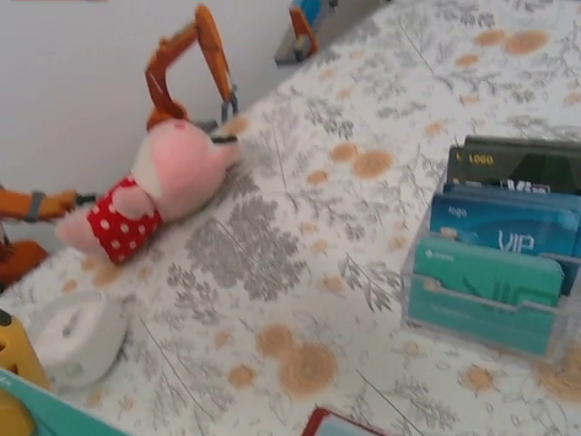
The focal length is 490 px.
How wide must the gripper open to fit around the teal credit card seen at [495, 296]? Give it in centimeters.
5.9 centimeters.
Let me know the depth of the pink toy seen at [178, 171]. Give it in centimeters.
47.6 centimeters.
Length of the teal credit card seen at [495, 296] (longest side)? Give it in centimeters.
8.6 centimeters.
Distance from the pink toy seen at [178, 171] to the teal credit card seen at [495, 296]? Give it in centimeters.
31.5 centimeters.
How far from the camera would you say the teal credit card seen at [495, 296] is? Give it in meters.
0.301 meters.
